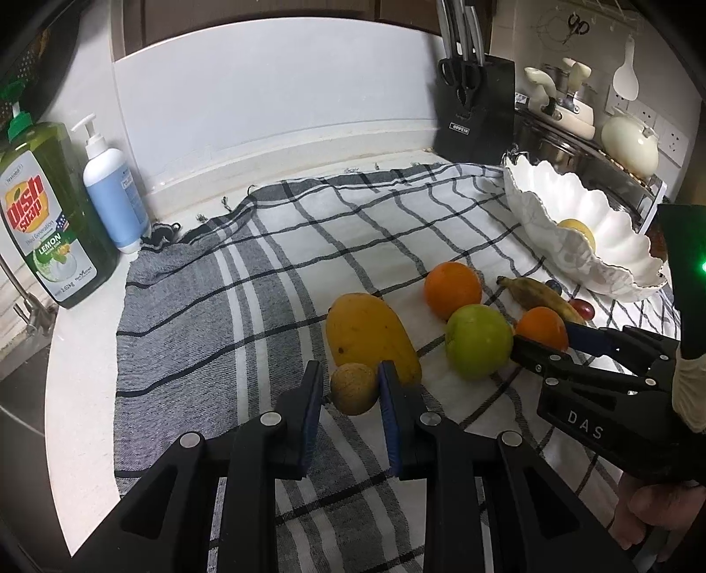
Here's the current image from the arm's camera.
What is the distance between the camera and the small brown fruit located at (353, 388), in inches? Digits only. 4.1
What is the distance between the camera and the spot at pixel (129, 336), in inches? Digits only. 7.0
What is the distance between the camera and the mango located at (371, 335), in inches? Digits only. 6.1
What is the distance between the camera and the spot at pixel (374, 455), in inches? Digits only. 5.5
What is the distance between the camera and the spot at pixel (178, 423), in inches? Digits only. 5.6
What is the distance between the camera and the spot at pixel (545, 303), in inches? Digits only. 7.5
